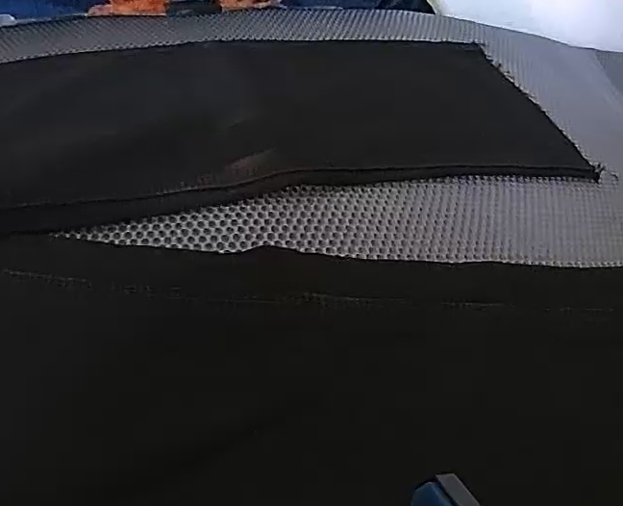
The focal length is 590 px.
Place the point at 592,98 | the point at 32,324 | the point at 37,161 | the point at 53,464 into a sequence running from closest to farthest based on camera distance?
the point at 53,464
the point at 32,324
the point at 37,161
the point at 592,98

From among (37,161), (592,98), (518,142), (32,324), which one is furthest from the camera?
(592,98)

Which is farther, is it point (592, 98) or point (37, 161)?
point (592, 98)

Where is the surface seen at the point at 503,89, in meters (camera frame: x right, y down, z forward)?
(0.176, -0.144, 0.499)

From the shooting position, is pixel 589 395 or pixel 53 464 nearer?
pixel 53 464

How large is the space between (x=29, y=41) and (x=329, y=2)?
0.914 feet

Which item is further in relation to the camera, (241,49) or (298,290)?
(241,49)

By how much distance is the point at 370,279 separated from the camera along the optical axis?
309 millimetres

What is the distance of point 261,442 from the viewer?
237 millimetres

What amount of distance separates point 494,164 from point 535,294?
12.0 cm

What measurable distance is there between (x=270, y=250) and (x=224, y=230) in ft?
0.109

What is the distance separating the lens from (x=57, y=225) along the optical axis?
30.2 centimetres

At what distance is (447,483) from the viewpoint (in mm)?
105

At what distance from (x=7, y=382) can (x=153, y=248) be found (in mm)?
102

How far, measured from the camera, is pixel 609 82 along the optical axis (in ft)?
1.931

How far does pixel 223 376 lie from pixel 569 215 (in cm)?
27.9

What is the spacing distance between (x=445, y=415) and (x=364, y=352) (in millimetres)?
48

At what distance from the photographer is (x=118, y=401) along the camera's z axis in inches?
9.33

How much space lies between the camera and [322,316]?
0.934ft

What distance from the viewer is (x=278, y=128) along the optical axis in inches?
15.56

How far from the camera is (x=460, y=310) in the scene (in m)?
0.306

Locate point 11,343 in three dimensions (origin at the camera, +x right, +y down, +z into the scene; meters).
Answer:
(-0.136, 0.041, 0.245)

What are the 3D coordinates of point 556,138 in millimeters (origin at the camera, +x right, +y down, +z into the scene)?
(208, -96, 462)
